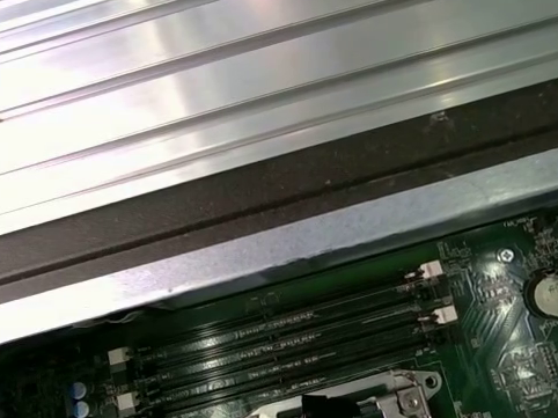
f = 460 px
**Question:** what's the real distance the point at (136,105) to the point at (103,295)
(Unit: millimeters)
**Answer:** 216 millimeters

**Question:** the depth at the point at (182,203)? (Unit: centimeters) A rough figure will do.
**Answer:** 8 centimeters

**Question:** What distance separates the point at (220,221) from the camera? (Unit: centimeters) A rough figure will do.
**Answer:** 8 centimeters

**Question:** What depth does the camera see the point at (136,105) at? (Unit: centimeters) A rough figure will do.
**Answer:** 27 centimeters

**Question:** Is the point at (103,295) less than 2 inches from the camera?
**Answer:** nope

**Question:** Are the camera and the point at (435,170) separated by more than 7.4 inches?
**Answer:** nope

